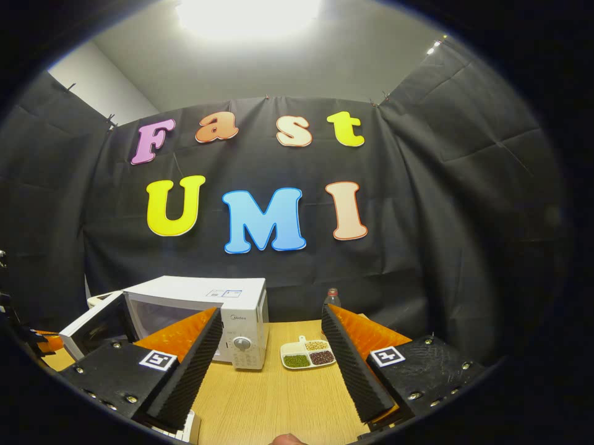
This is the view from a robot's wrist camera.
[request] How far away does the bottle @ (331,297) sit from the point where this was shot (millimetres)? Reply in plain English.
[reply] Looks like 593 millimeters.
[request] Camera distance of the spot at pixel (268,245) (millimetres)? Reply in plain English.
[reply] I'd say 818 millimeters.
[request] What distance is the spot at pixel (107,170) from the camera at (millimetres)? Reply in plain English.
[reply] I'd estimate 732 millimeters.
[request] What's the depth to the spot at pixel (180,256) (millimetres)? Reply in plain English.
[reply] The camera is 746 millimeters from the spot at pixel (180,256).
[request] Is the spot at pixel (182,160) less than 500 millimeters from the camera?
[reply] no
